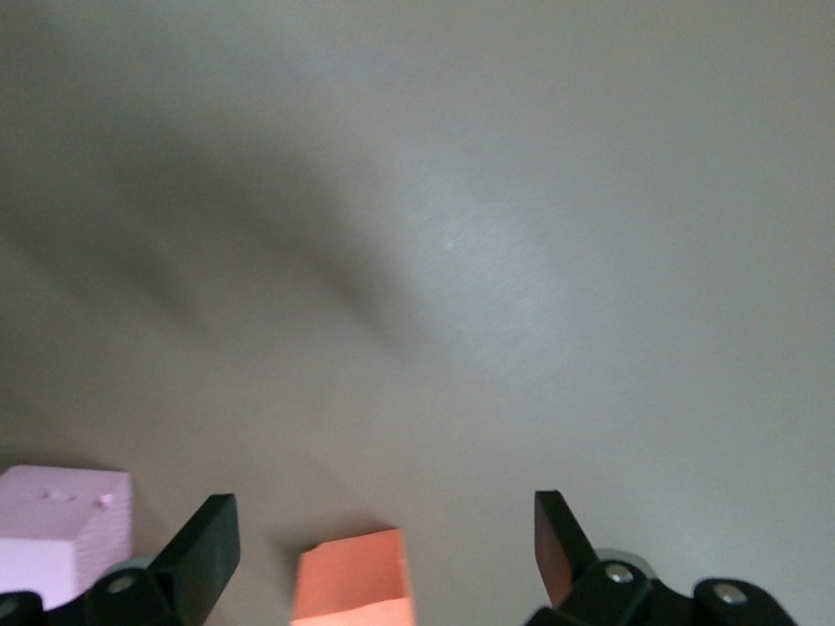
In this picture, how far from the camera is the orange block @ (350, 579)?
284 millimetres.

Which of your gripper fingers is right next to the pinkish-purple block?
The left one

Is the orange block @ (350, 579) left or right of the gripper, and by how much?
Left by 28 millimetres.

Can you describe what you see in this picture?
My open black gripper fingers are at the bottom of the view, with an orange block and a pinkish-purple block near them on a plain grey surface that has soft shadows across it.

